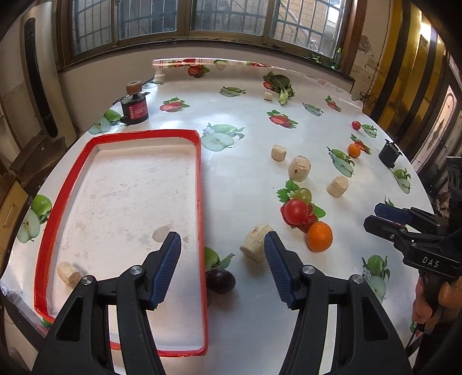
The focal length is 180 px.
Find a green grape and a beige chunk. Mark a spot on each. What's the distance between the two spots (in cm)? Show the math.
Green grape: at (303, 194), depth: about 22.5 cm
Beige chunk: at (252, 247), depth: about 17.0 cm
Gap in the image plane: about 9.6 cm
Depth gap = 22.5 - 17.0 = 5.5 cm
Straight-line distance = sqrt(gap in the image plane^2 + depth gap^2) = sqrt(9.6^2 + 5.5^2) = 11.1 cm
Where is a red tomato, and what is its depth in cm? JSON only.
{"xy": [296, 210], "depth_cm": 20.4}
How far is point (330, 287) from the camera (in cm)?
6.4
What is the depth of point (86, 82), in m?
1.10
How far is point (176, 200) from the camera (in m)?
0.22
